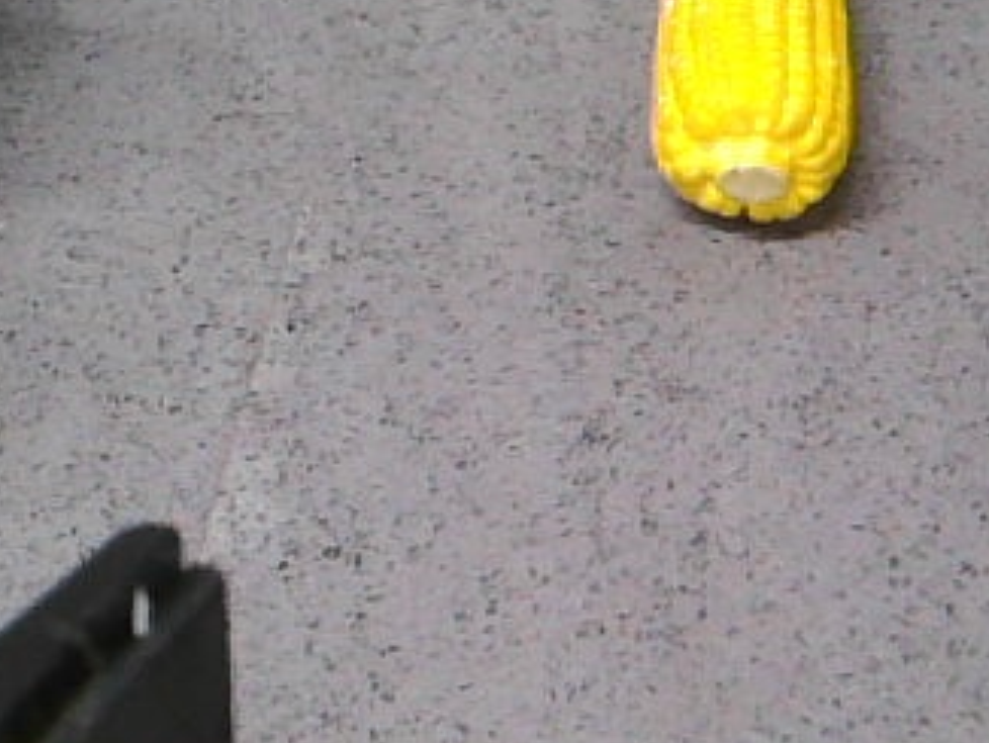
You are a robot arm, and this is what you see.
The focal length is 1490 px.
How much approach distance remains between the fingertips and the corn?
Answer:
26.1 cm
Looking at the image, how far left or right of the fingertips is the corn?
Answer:
3.3 cm to the right
